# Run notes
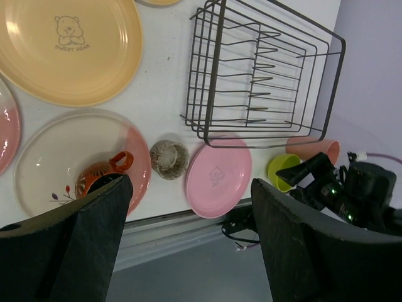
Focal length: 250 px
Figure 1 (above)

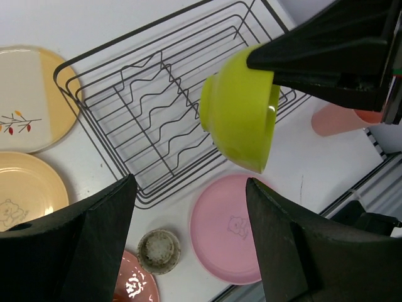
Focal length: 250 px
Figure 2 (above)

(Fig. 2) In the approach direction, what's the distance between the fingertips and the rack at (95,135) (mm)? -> 233 mm
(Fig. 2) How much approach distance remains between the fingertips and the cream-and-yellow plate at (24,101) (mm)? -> 266 mm
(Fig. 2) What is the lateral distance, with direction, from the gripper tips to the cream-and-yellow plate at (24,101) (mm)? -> left: 314 mm
